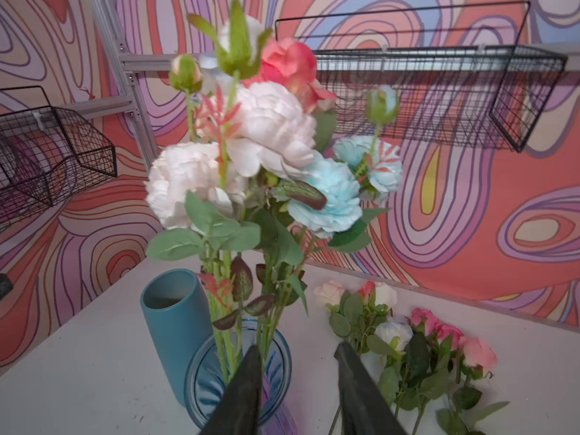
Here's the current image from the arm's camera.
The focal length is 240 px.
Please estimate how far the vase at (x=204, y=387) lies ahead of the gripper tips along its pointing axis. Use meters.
0.079 m or so.
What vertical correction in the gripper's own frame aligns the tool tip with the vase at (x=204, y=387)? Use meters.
The gripper should go 0.155 m down.
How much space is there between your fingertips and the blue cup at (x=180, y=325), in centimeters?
27.1 cm, roughly.
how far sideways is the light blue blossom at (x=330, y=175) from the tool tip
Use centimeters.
About 2.7 cm right, I think.
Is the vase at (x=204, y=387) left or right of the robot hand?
Looks like left.
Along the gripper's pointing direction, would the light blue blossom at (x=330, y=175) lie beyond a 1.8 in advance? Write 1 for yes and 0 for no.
1
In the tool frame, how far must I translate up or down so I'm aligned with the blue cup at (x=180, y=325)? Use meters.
It's 0.167 m down.
